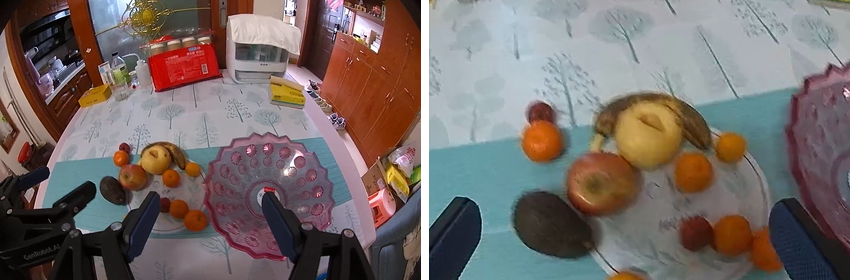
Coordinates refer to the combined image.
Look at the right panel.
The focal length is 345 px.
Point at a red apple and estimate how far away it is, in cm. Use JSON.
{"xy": [602, 183], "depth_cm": 30.2}
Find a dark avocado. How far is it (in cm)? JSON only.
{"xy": [552, 224], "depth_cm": 27.9}
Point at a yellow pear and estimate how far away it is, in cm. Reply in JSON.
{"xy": [647, 137], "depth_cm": 32.6}
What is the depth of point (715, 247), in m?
0.31
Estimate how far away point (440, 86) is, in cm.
44.6
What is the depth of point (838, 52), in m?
0.47
